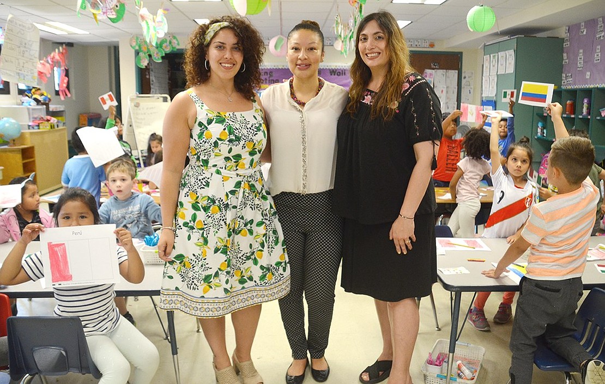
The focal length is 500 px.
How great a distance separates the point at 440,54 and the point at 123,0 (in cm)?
784

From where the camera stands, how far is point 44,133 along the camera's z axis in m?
8.38

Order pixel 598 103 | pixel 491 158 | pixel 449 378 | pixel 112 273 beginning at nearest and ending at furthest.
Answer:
pixel 112 273 < pixel 449 378 < pixel 491 158 < pixel 598 103

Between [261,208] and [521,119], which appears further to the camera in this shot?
[521,119]

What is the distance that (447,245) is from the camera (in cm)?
271

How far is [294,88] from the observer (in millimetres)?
2141

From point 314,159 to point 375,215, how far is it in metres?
0.35

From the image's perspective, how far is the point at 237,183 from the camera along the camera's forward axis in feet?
6.48

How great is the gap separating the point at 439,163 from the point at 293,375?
2.88 meters

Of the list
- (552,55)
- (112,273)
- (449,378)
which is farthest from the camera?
(552,55)

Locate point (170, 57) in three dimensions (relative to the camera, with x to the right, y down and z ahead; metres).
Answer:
(-3.07, -3.13, 11.53)

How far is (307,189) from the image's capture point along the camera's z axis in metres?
2.11

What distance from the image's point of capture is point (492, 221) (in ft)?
9.95

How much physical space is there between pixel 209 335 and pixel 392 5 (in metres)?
5.89

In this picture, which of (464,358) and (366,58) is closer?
(366,58)

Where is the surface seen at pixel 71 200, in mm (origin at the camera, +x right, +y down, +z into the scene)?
(-949, 35, 2045)

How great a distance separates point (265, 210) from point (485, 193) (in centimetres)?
286

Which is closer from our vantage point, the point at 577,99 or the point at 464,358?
the point at 464,358

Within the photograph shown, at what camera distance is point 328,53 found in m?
10.5

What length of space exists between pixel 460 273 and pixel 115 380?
5.07 feet

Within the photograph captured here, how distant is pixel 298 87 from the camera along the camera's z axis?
2.12 meters

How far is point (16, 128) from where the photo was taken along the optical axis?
7535mm

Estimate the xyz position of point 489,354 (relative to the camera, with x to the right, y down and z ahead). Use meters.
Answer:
(1.04, 0.90, 2.77)
